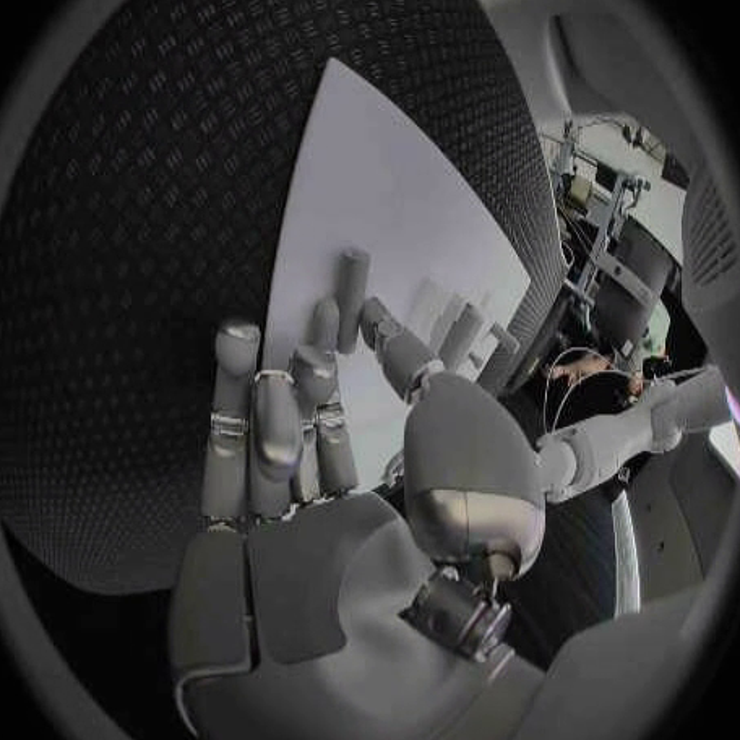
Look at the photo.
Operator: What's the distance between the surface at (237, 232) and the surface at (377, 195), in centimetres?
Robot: 7.2
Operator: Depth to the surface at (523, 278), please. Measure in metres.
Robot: 0.283
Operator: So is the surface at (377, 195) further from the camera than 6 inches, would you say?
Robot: No
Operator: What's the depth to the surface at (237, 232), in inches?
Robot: 3.1
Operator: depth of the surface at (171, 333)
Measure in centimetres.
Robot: 8.0
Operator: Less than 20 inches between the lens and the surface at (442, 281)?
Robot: Yes
